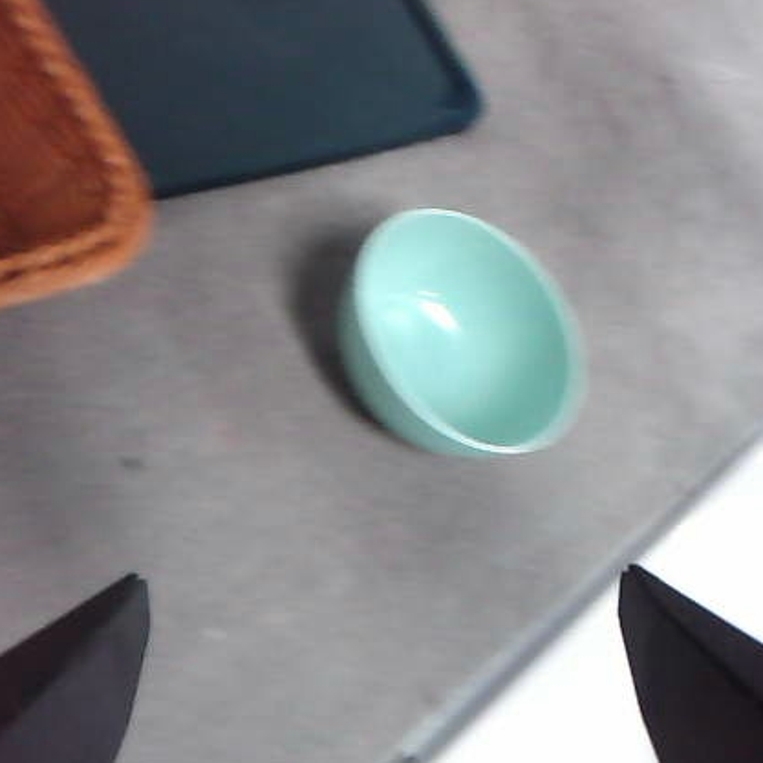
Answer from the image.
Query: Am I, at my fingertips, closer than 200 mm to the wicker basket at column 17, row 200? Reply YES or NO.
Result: NO.
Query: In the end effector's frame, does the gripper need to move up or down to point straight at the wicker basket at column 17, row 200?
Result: Up.
